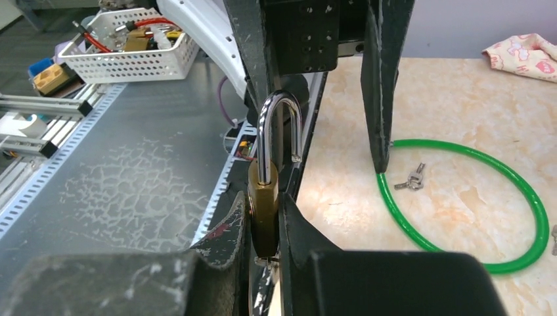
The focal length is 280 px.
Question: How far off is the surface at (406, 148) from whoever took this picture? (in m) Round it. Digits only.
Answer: 0.46

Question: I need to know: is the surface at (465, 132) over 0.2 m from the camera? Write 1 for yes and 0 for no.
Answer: 1

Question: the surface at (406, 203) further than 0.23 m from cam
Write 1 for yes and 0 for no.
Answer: 1

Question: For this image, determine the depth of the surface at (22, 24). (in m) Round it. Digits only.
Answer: 3.05

